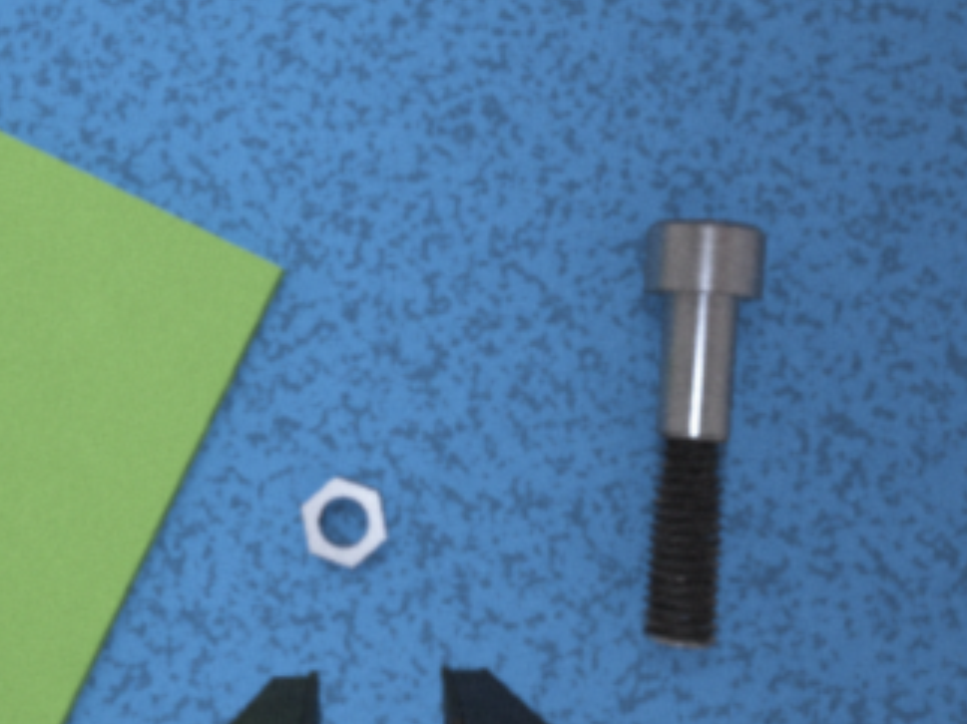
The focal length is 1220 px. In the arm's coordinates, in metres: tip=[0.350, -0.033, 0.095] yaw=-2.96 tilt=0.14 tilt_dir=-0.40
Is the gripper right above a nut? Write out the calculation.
Nut: at (321, 534)
Going straight down, the gripper lands at: (426, 600)
Error right in the picture ~ -0.016 m
Error up in the picture ~ 0.012 m
Picture right, in the arm's axes = (cos(yaw), sin(yaw)) = (cos(-2.96), sin(-2.96)) = (-0.984, -0.181)
Picture up, in the arm's axes = (-sin(yaw), cos(yaw)) = (0.181, -0.984)
Move = error right * picture right + error up * picture up = -0.016 * (-0.984, -0.181) + 0.012 * (0.181, -0.984) = (0.018, -0.009) m
New position = tip + move = (0.350, -0.033) + (0.018, -0.009) = (0.368, -0.042) m
Distance to move = sqrt(0.018**2 + (-0.009)**2) = 0.02012 m
Lined up (within 0.02 m)? 0.02012 >= 0.02, so no
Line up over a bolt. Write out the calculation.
Bolt: at (693, 414)
Going straight down, the gripper lands at: (426, 600)
Error right in the picture ~ 0.044 m
Error up in the picture ~ 0.030 m
Picture right, in the arm's axes = (cos(yaw), sin(yaw)) = (cos(-2.96), sin(-2.96)) = (-0.984, -0.181)
Picture up, in the arm's axes = (-sin(yaw), cos(yaw)) = (0.181, -0.984)
Move = error right * picture right + error up * picture up = 0.044 * (-0.984, -0.181) + 0.030 * (0.181, -0.984) = (-0.038, -0.037) m
New position = tip + move = (0.350, -0.033) + (-0.038, -0.037) = (0.312, -0.070) m
Distance to move = sqrt((-0.038)**2 + (-0.037)**2) = 0.053 m
Lined up before the move (within 0.02 m)? 0.053 >= 0.02, so no
